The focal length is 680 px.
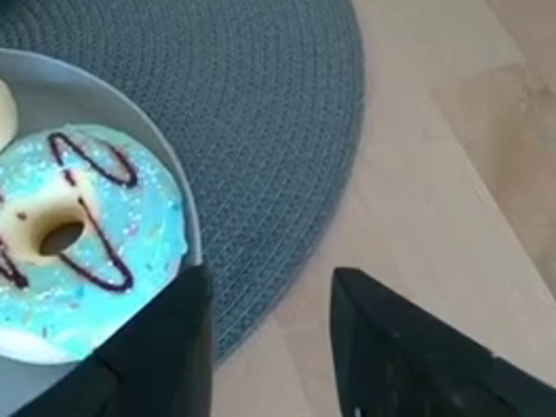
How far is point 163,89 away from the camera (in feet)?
0.925

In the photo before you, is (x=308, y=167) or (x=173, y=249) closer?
(x=173, y=249)

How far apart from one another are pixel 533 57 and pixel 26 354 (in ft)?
0.770

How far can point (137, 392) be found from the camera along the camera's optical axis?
0.216 ft

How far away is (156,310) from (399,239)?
176 mm

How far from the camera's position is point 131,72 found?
11.27 inches

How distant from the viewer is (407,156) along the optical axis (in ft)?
0.889

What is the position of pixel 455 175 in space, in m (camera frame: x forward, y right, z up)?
(0.267, 0.067, 0.013)

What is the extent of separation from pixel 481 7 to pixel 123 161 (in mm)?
185

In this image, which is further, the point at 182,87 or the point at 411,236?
the point at 182,87

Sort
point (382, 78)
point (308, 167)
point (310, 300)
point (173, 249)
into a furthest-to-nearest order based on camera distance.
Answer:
1. point (382, 78)
2. point (308, 167)
3. point (310, 300)
4. point (173, 249)

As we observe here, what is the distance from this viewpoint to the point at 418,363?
0.075 meters

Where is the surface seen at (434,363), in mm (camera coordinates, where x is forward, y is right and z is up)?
(76, 17, -17)

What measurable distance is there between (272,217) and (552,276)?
0.328 feet

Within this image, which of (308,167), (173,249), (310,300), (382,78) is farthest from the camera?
(382,78)

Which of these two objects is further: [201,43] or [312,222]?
[201,43]

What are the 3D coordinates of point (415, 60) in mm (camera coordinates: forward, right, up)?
(296, 58, 63)

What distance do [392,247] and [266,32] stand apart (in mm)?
113

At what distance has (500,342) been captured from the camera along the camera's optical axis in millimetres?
235

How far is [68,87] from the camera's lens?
0.843 feet

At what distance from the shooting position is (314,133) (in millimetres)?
272

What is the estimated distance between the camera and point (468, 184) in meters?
0.265

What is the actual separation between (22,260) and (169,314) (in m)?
0.135
